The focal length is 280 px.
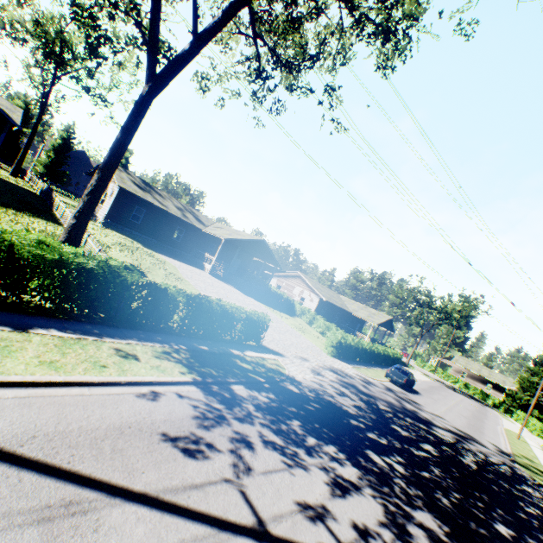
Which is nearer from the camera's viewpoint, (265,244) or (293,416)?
(293,416)

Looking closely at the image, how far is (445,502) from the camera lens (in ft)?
27.9

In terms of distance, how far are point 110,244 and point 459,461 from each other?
24.2 metres

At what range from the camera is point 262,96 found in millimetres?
14777

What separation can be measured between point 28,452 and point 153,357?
4496mm

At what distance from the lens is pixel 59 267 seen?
8079 mm

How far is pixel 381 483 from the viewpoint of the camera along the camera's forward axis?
310 inches

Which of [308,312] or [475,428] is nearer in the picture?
[475,428]

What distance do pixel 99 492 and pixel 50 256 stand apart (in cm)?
646

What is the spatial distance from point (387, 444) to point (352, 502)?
5.28m

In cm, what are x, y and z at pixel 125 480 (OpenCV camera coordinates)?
(-235, 337, 443)

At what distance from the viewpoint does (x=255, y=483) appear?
5672mm

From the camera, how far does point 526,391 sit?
45.5 meters

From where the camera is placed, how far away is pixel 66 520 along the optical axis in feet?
11.6

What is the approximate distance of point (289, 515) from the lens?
207 inches

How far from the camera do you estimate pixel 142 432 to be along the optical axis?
5.58 metres

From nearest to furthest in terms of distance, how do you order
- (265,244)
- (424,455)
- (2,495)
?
(2,495)
(424,455)
(265,244)

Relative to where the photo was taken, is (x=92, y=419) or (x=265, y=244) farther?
(x=265, y=244)

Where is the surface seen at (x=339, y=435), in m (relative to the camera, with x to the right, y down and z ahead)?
(2.39, 5.76, 9.67)

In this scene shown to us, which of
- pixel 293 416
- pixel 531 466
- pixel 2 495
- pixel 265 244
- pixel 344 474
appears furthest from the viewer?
pixel 265 244

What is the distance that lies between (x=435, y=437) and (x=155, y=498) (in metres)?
15.9

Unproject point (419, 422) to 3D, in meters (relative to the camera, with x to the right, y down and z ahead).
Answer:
(8.79, 8.97, 16.37)

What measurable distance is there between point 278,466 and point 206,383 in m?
3.39
